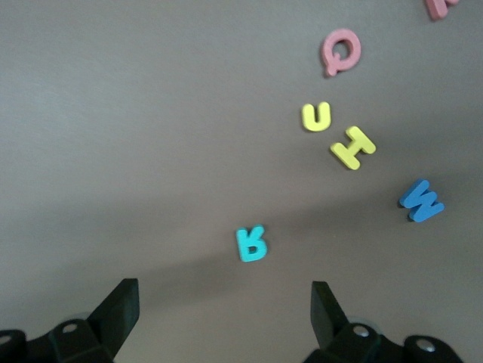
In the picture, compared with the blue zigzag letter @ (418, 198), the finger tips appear lower.
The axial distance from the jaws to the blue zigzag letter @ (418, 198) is 12.1 cm.
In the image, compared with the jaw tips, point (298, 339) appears lower.
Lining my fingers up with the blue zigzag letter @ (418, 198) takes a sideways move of 17.9 cm right.
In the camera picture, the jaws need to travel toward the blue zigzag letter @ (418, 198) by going up.
